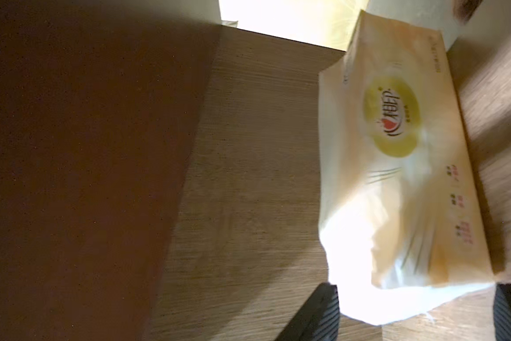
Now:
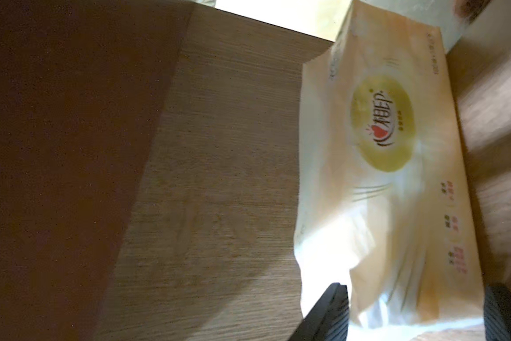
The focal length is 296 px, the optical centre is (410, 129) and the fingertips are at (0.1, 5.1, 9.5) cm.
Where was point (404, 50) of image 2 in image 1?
[408, 53]
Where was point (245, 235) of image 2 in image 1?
[275, 230]
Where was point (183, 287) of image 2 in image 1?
[224, 276]
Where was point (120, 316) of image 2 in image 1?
[173, 301]
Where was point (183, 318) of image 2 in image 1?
[225, 303]
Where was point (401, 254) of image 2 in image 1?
[413, 227]
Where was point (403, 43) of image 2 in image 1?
[407, 46]
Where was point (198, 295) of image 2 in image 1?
[237, 283]
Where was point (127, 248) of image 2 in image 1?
[176, 244]
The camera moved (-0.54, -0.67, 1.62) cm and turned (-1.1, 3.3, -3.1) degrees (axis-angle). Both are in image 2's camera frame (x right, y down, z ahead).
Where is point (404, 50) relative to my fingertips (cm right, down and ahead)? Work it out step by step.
In image 1: (408, 53)
Lens distortion: small
With the camera's turn undone = (408, 53) rotated by (1.1, -3.3, 3.1) degrees = (395, 46)
Parallax in x = 395 - 404 = -9 px, too small to triangulate
Depth ≈ 13.5 cm
Right of the camera ≈ -0.3 cm
Down from the camera ≈ -3.4 cm
From the fingertips = (right, down, depth) - fingertips = (-0.3, -3.4, 13.5) - (0.1, 5.1, 9.5) = (-0.4, -8.5, 4.0) cm
Between the fingers? no
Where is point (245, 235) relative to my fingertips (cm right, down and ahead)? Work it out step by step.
In image 1: (275, 230)
Lens distortion: small
With the camera's turn undone = (275, 230) rotated by (1.1, -3.3, 3.1) degrees = (249, 218)
Parallax in y = 218 - 235 = -17 px
Pixels from centre = 218 - 129 = 89 px
Depth = (focal length · move down - pixels from centre · move ahead) / parallax = (296 · (-0.67) - 89 · 1.62) / (-17) = (-198.32 - 144.18) / (-17) = -342.5 / (-17) = 20.1 cm
Right of the camera ≈ -11.2 cm
Down from the camera ≈ 6.7 cm
From the fingertips = (right, down, depth) - fingertips = (-11.2, 6.7, 20.1) - (0.1, 5.1, 9.5) = (-11.3, 1.6, 10.6) cm
Between the fingers? no
